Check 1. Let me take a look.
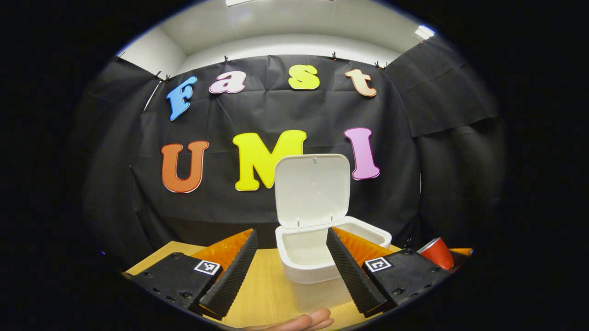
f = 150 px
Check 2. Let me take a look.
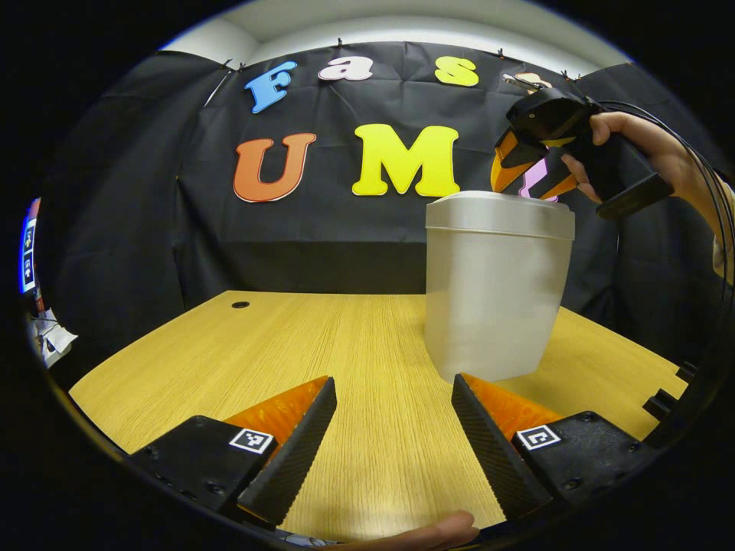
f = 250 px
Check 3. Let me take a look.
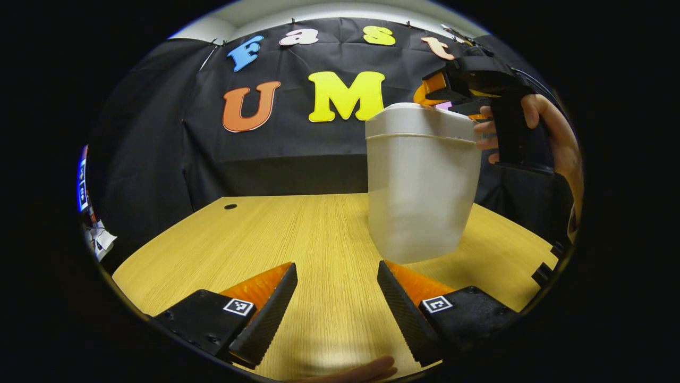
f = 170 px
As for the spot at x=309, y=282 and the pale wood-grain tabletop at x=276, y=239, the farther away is the pale wood-grain tabletop at x=276, y=239.
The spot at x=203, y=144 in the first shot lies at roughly 0.596 m from the camera.
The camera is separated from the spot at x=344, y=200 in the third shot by 0.585 m.
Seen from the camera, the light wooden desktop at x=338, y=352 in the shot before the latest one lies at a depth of 0.380 m.
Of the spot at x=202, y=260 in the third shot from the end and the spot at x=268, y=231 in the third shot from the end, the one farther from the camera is the spot at x=268, y=231 in the third shot from the end.
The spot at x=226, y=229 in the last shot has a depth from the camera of 0.359 m.
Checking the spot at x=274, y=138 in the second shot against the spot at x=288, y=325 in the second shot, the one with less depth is the spot at x=288, y=325 in the second shot.
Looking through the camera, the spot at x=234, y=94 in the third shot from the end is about 0.640 m away.
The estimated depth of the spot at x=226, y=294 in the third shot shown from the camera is 0.075 m.
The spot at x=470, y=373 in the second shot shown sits 0.276 m from the camera.
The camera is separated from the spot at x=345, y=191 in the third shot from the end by 0.338 m.
